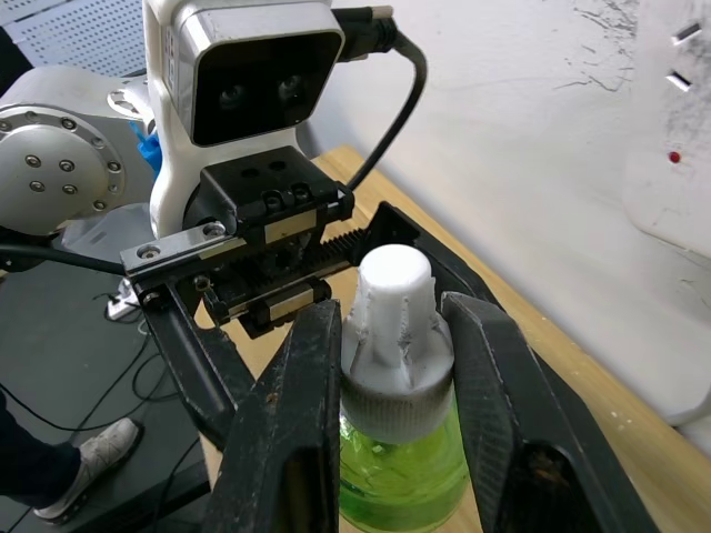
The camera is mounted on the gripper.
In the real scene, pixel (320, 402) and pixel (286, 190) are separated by 8 centimetres, point to point.
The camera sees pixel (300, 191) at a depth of 13 centimetres.
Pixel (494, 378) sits 7 centimetres from the camera.
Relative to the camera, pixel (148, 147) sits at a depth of 16 centimetres.
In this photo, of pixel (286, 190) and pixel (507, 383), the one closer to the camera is pixel (507, 383).
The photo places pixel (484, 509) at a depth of 7 centimetres.
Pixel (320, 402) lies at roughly 6 centimetres from the camera.
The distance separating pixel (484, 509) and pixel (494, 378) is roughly 2 centimetres.
